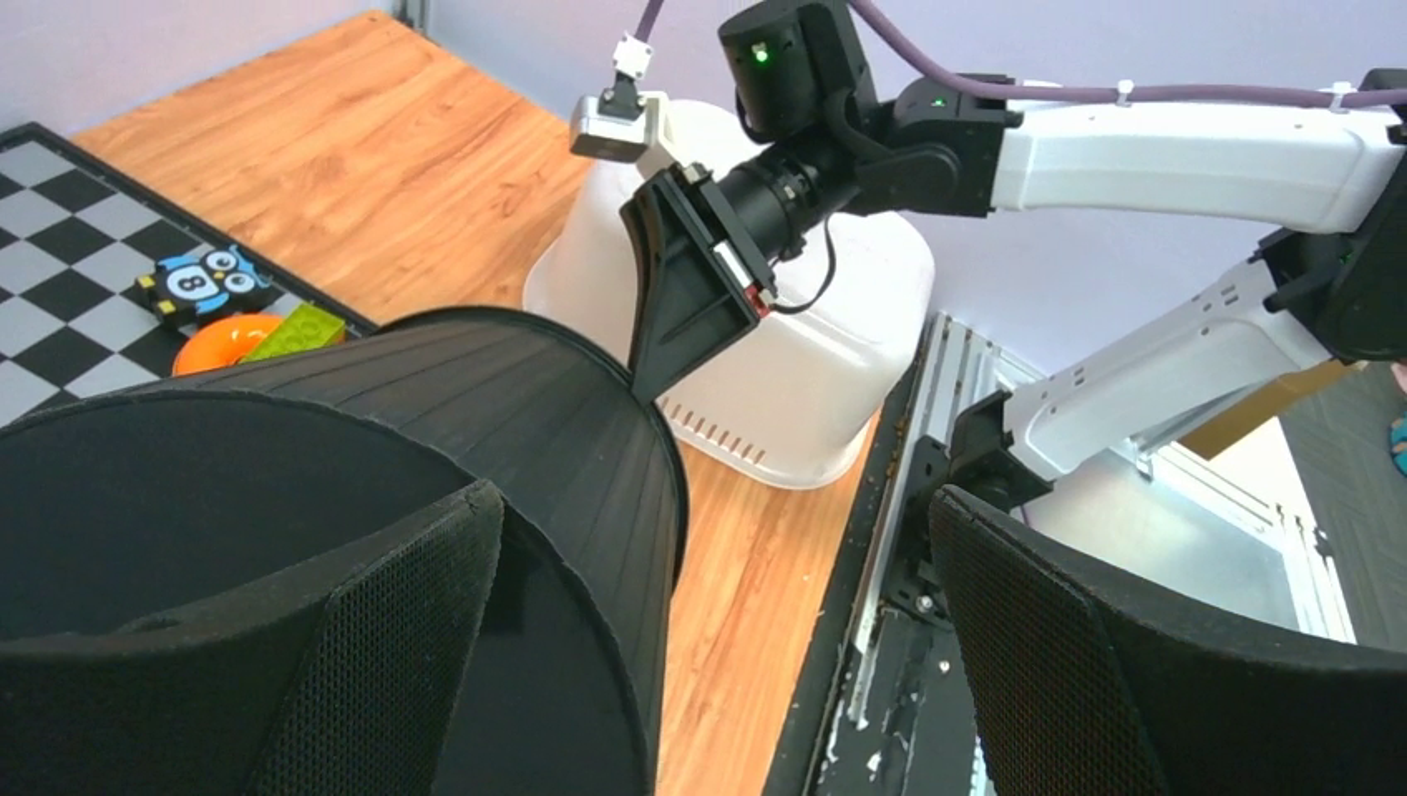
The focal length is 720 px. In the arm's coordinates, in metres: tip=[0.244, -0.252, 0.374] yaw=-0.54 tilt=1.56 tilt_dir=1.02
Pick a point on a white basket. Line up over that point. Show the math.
White basket: pixel (774, 407)
Spot straight below the gripper: below the picture
Error right in the picture ≈ 0.152 m
Error up in the picture ≈ 0.289 m
Picture right, in the arm's axes = (cos(yaw), sin(yaw)) = (cos(-0.54), sin(-0.54)) = (0.858, -0.514)
Picture up, in the arm's axes = (-sin(yaw), cos(yaw)) = (0.514, 0.858)
Move = error right · picture right + error up · picture up = 0.152 · (0.858, -0.514) + 0.289 · (0.514, 0.858) = (0.279, 0.170) m
Goal = tip + move = (0.244, -0.252) + (0.279, 0.170) = (0.523, -0.082) m
Length of the move = √(0.279² + 0.170²) = 0.327 m
Lined up before the move (within 0.02 m)? 0.327 ≥ 0.02, so no
